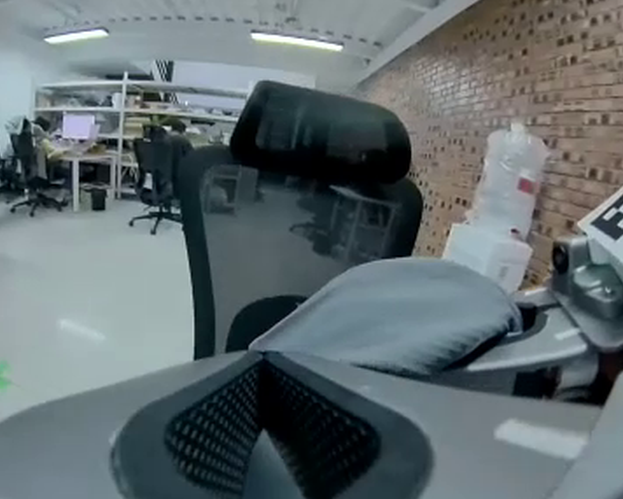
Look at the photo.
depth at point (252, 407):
97 mm.
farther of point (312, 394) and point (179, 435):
Point (312, 394).
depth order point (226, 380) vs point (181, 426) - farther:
Point (226, 380).
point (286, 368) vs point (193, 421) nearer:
Point (193, 421).
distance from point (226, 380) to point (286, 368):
22 mm.
